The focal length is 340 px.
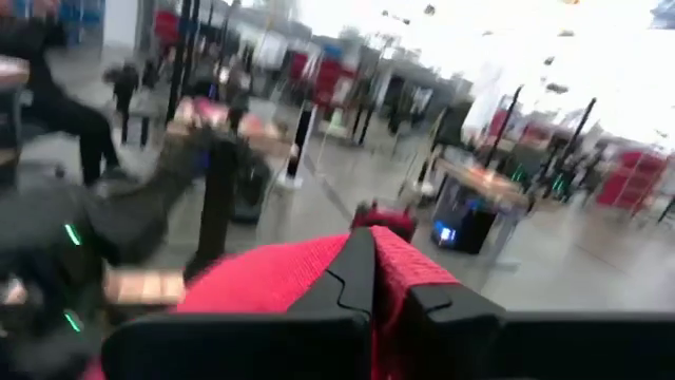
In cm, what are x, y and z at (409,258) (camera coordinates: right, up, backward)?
(1.7, -1.7, -8.0)

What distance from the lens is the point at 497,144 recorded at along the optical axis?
3617 mm

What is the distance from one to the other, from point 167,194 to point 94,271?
0.401 feet

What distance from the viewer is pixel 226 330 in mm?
33

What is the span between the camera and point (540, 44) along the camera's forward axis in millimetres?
3700

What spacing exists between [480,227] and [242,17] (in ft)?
10.07

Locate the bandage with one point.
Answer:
[276,277]

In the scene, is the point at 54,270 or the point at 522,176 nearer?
the point at 54,270

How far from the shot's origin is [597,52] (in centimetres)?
355.1

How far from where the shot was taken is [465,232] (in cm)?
296.4

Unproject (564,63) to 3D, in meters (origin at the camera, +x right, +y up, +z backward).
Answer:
(2.504, 1.353, -3.677)

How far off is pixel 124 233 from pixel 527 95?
14.508 feet

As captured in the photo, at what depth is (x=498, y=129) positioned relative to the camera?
3712 millimetres

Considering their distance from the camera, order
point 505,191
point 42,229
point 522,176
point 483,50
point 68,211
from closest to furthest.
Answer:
1. point 42,229
2. point 68,211
3. point 505,191
4. point 522,176
5. point 483,50

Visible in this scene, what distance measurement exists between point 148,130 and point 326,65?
252.5cm

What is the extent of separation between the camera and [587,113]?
3624 millimetres

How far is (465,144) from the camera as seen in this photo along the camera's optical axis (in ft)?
12.44

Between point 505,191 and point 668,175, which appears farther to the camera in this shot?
point 668,175
